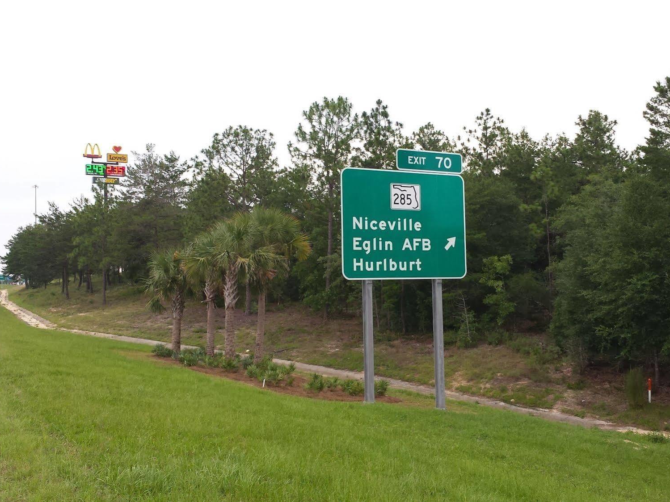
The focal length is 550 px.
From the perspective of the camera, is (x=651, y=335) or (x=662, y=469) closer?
(x=662, y=469)

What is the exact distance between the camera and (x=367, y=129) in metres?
37.9

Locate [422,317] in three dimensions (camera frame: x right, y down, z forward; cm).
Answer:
(563, 430, 3510)

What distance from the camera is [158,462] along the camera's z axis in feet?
19.7

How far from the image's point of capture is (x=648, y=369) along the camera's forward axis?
72.8ft

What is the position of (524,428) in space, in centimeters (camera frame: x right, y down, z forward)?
(410, 385, 1167)

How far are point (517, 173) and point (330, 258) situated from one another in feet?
58.5

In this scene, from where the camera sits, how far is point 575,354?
2349cm

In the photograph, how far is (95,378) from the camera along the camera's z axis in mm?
12579

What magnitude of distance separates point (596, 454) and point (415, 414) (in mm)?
3589

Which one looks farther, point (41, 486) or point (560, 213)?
point (560, 213)

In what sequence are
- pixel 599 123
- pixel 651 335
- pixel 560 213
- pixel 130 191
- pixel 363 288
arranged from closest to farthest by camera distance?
pixel 363 288 < pixel 651 335 < pixel 560 213 < pixel 599 123 < pixel 130 191

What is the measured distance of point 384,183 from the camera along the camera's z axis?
43.8 feet

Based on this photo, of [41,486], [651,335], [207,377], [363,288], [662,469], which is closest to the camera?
[41,486]

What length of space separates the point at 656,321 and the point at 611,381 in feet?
12.5

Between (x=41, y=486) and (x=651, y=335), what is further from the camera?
(x=651, y=335)

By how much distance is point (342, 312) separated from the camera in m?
43.2

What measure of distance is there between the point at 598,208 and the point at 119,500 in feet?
83.0

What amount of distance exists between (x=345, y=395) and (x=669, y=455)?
8691mm

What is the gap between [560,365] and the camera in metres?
24.5

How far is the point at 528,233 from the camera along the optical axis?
116ft

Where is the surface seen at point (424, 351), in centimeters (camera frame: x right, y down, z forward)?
(511, 574, 3108)

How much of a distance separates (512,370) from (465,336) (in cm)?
587
